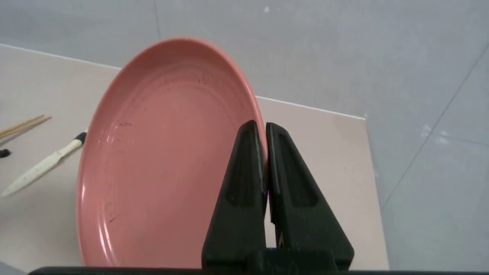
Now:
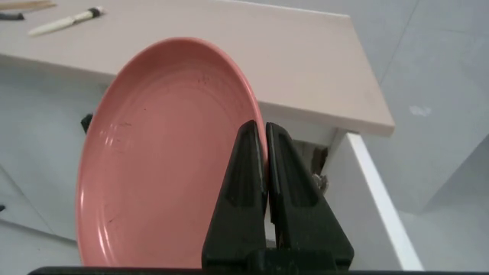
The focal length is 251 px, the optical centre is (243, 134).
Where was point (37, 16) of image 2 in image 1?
[22, 144]
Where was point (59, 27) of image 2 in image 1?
[36, 175]
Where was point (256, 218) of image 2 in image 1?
on the gripper
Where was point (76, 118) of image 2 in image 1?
out of view
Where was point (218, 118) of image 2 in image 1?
moved
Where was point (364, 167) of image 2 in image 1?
out of view
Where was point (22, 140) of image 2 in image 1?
out of view
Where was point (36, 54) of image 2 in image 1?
out of view
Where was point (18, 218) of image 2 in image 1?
out of view
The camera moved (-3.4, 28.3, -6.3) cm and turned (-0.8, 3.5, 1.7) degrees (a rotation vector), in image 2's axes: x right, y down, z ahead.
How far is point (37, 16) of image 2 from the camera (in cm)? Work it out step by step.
Same point in image 1: (22, 144)
Lens distortion: small
With the camera's turn undone = (22, 144) rotated by (0.8, -3.5, -1.7) degrees = (-6, 148)
Disparity in y = 148 - 16 = 132 px
Pixels from centre = 148 - 134 = 14 px
Depth = (focal length × move down - pixels from centre × move ahead) / disparity = (251 × 28.3 - 14 × (-6.3)) / 132 = (7103.3 - (-88.2)) / 132 = 7191.5 / 132 = 54.5 cm
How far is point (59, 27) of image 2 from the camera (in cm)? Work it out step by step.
Same point in image 1: (36, 175)
Lens distortion: small
With the camera's turn undone = (36, 175) rotated by (0.8, -3.5, -1.7) degrees = (11, 180)
Disparity in y = 180 - 27 = 153 px
Pixels from centre = 180 - 134 = 46 px
Depth = (focal length × move down - pixels from centre × move ahead) / disparity = (251 × 28.3 - 46 × (-6.3)) / 153 = (7103.3 - (-289.8)) / 153 = 7393.1 / 153 = 48.3 cm
